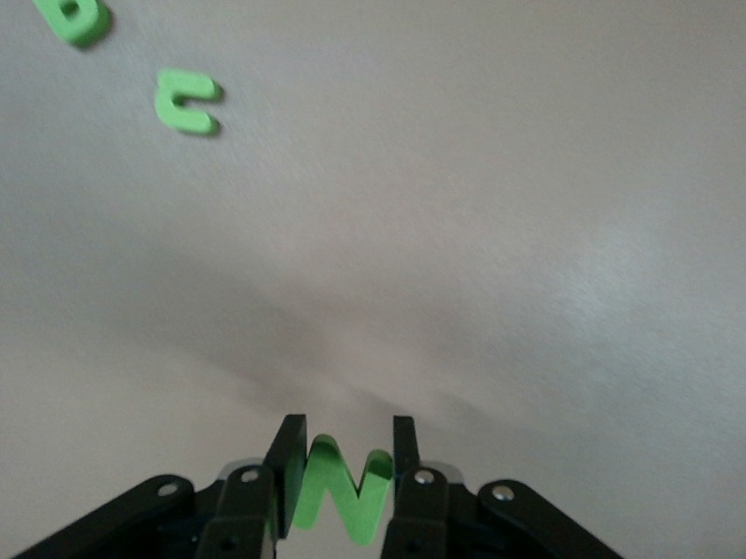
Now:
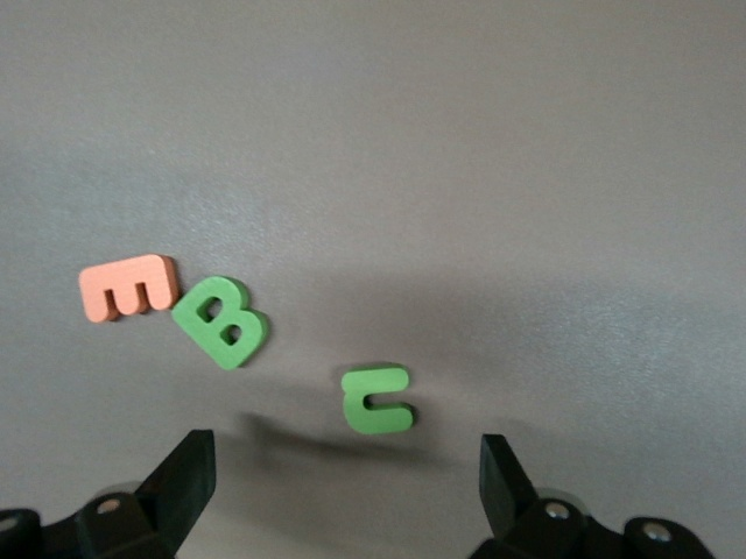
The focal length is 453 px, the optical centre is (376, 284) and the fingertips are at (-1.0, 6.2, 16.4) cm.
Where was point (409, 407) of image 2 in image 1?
[214, 120]
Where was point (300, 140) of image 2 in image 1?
out of view
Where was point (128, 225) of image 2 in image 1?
out of view
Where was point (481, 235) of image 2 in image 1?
out of view
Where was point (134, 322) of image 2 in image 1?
out of view
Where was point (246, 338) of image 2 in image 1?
[82, 17]
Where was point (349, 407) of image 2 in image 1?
[158, 98]
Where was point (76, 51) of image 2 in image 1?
out of view
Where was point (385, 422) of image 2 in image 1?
[185, 119]
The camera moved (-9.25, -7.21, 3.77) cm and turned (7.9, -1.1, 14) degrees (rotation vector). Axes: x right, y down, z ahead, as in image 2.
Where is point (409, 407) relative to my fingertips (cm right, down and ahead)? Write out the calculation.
Match in image 1: (214, 120)
Lens distortion: small
Without the rotation = (214, 120) rotated by (-7.9, 1.1, -14) degrees = (203, 229)
Parallax in x = 203 - 409 = -206 px
Pixels from centre = 203 - 376 = -173 px
Depth = (focal length * move right - pixels from centre * move ahead) / parallax = (453 * (-9.25) - (-173) * 3.77) / (-206) = (-4190.25 - (-652.21)) / (-206) = -3538.04 / (-206) = 17.2 cm
Right of the camera = (x - centre x) * depth / focal length = (409 - 376) * 17.2 / 453 = 1.3 cm
Down from the camera = (y - centre y) * depth / focal length = (407 - 284) * 17.2 / 453 = 4.7 cm
Offset = (right, down, depth) - fingertips = (1.3, 4.7, 17.2) - (-1.0, 6.2, 16.4) = (2.3, -1.5, 0.8) cm
Between the fingers? maybe
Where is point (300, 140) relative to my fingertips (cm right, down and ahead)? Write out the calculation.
Match in image 1: out of view, so can't triangulate
Depth by eye: about 16.9 cm
Right of the camera = (x - centre x) * depth / focal length = (300 - 376) * 16.9 / 453 = -2.8 cm
Down from the camera = (y - centre y) * depth / focal length = (140 - 284) * 16.9 / 453 = -5.4 cm
Offset = (right, down, depth) - fingertips = (-2.8, -5.4, 16.9) - (-1.0, 6.2, 16.4) = (-1.8, -11.6, 0.5) cm
Between the fingers? no
